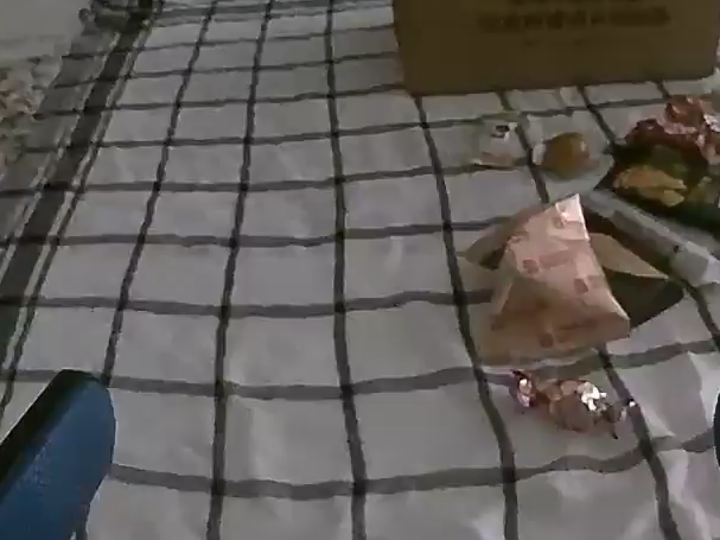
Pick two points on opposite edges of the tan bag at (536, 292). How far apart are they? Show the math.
Real size ≈ 6.8 cm
Endpoints: (508, 225), (564, 357)
Apparent size = √((564 - 508)² + (357 - 225)²) = 143 px
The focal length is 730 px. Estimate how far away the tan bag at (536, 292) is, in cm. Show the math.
Depth = focal length × real size / apparent size = 730 × 6.8 / 143 = 34.7 cm
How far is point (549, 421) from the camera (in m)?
0.298
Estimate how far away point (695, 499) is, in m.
0.258
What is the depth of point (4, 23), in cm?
74.5
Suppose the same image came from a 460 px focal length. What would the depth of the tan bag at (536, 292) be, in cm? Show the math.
Depth = focal length × real size / apparent size = 460 × 6.8 / 143 = 21.9 cm
